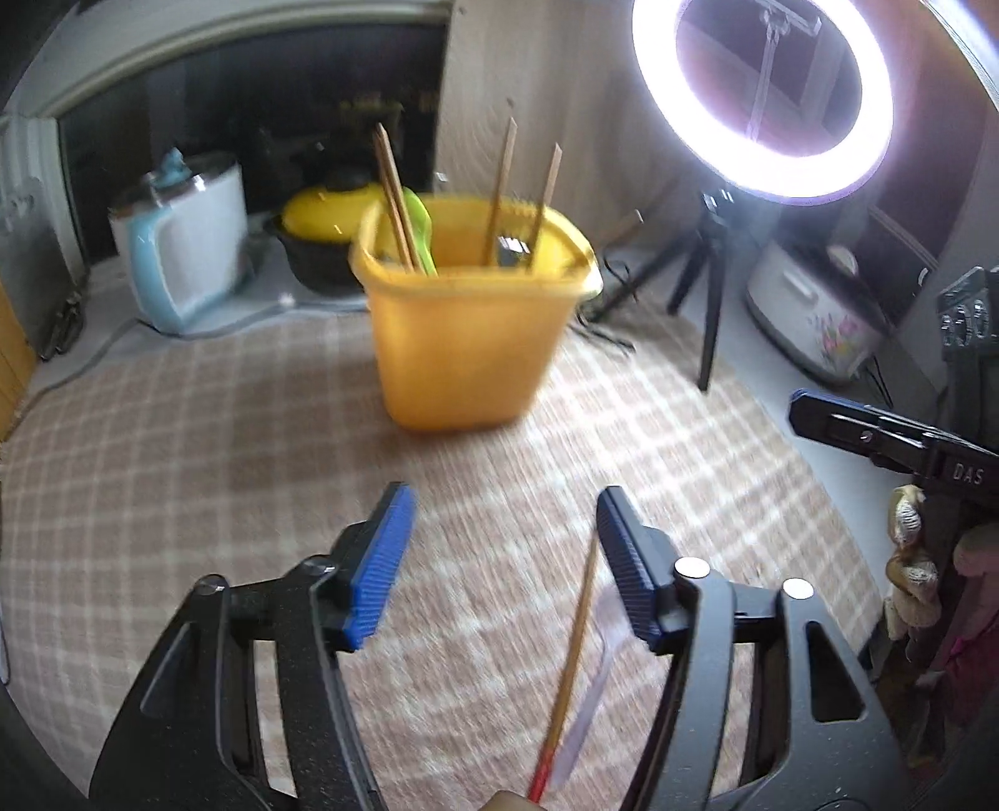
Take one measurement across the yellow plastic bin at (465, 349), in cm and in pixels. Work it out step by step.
Physical size ≈ 13.0 cm
Edges: (371, 324), (597, 291)
Size in pixels = √((597 − 371)² + (324 − 291)²) = 228 px
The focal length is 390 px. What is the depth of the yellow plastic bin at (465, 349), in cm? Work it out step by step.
Distance = focal length × physical size / size in pixels = 390 × 13.0 / 228 = 22.2 cm
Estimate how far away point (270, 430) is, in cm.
25.8
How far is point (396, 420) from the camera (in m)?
0.280
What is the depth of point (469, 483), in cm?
26.5
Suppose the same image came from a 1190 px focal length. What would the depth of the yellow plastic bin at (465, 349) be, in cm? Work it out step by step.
Distance = focal length × physical size / size in pixels = 1190 × 13.0 / 228 = 67.9 cm
